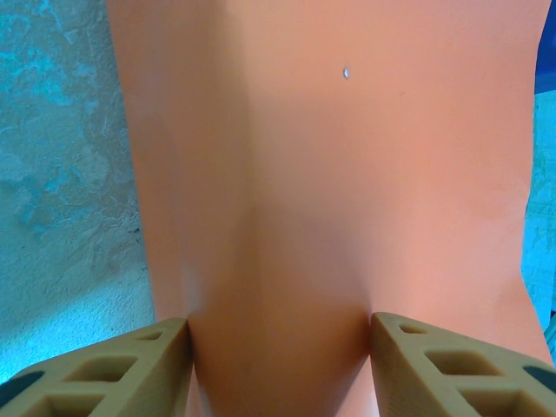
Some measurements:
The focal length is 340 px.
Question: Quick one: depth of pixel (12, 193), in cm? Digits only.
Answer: 9.3

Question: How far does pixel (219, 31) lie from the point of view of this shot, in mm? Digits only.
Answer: 79

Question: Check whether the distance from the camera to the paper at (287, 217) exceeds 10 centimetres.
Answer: no

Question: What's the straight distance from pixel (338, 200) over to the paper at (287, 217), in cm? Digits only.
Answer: 1.7

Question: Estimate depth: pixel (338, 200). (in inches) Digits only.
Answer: 3.6

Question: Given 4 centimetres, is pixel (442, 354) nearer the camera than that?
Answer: no

